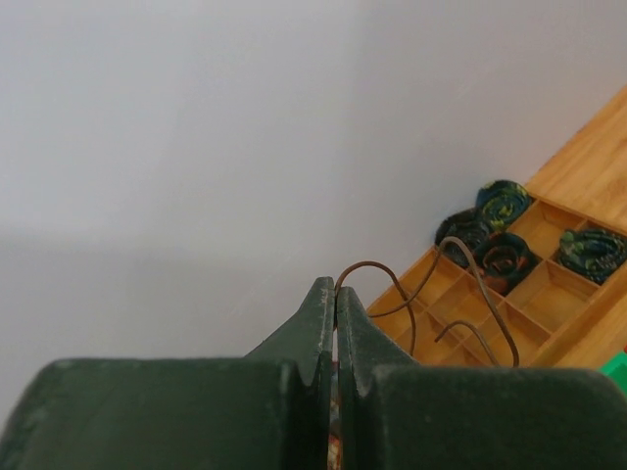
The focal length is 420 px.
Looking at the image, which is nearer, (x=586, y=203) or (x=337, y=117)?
(x=337, y=117)

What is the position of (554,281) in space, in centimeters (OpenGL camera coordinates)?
(34.6, -6.7, -58.3)

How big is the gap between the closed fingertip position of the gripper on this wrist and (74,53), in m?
0.42

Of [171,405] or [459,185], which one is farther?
[459,185]

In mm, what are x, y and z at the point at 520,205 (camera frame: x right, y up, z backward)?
(334, 48, -660)

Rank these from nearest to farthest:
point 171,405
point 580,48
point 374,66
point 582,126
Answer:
point 171,405 → point 374,66 → point 580,48 → point 582,126

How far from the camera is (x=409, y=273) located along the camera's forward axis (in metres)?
0.72

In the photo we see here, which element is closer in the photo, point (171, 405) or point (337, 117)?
point (171, 405)

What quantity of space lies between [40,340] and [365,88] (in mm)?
515

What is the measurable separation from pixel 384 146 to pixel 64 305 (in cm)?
46.2

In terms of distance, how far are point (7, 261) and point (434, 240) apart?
1.950 feet

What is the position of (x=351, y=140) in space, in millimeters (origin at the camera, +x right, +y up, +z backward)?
(53, 130, -582)

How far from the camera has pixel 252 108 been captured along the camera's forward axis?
514mm

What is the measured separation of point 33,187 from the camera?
46.0cm

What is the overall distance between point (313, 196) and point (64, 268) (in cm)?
31.8

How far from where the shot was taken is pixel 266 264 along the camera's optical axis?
61.0 cm

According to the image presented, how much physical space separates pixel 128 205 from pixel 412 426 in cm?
52.6

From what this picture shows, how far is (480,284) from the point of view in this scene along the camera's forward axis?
0.60 metres

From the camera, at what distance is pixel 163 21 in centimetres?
44.2

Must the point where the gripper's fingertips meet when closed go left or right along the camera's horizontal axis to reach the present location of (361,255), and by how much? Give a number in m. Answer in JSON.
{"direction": "right", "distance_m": 0.068}

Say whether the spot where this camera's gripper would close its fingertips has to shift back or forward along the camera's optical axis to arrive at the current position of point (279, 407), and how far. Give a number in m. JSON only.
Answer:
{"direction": "back", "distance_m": 0.115}

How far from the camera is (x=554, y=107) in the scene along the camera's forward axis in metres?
0.70

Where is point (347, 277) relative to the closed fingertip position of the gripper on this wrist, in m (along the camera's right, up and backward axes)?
(0.047, -0.049, -0.530)

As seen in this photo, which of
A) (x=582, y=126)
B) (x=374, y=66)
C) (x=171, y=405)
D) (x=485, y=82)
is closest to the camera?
(x=171, y=405)

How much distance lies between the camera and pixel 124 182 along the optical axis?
1.621ft

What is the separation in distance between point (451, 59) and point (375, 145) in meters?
0.16

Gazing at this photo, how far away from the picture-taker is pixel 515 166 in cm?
72.3
